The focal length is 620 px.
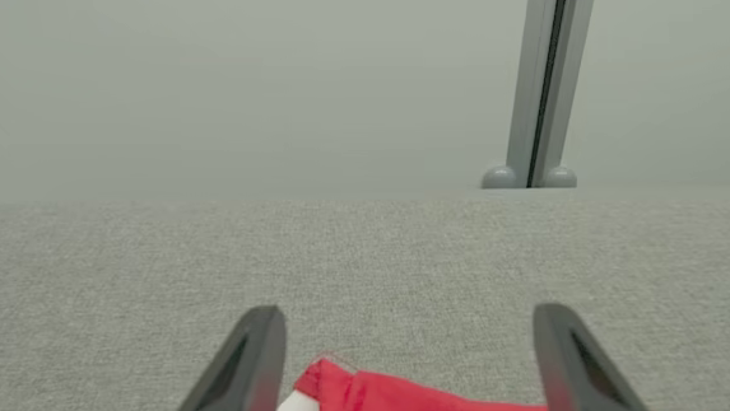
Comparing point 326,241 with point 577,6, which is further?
point 577,6

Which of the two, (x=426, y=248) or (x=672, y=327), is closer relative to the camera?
(x=672, y=327)

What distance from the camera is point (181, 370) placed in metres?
0.230

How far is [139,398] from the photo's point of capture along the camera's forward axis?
0.718 ft

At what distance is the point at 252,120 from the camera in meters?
0.703

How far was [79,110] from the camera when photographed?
69.1 cm

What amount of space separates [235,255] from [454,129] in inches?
17.67

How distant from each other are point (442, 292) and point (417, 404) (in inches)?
3.60

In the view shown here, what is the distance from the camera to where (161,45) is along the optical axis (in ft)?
2.180

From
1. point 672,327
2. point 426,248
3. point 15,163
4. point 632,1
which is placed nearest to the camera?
point 672,327

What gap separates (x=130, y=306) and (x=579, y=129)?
581 millimetres

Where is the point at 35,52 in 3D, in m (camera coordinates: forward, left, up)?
(0.663, 0.322, 0.148)

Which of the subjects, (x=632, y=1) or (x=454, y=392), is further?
(x=632, y=1)

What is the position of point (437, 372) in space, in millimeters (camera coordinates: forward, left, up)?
(223, -27, -61)

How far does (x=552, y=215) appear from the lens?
355 mm

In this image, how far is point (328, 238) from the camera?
1.083 ft

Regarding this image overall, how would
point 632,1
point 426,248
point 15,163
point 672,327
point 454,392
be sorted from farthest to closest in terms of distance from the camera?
point 15,163
point 632,1
point 426,248
point 672,327
point 454,392

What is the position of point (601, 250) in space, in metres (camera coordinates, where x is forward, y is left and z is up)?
(0.308, -0.121, -0.022)

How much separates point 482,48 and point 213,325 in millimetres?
505

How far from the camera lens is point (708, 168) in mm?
741

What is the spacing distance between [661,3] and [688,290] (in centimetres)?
48.6

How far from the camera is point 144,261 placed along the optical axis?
1.018ft

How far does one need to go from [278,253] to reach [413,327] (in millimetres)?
93
